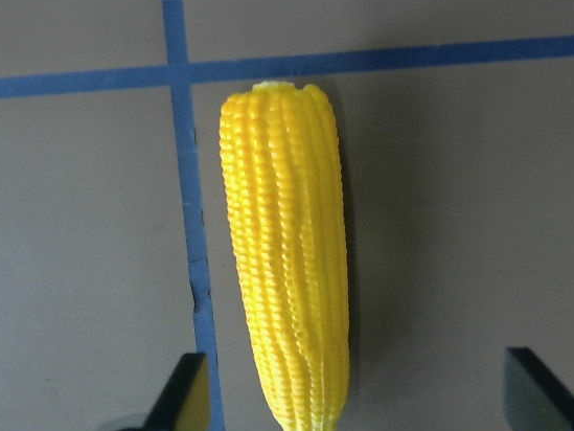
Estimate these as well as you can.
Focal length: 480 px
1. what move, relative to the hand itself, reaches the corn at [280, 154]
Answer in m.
left by 0.026, up by 0.067, forward by 0.042
